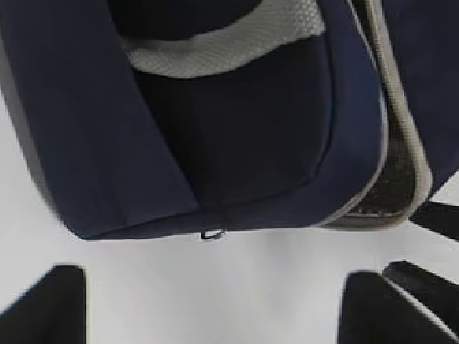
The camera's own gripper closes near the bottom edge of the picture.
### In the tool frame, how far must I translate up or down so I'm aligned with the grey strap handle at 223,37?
up by 2.7 cm

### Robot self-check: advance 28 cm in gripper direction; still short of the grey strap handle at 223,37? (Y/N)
N

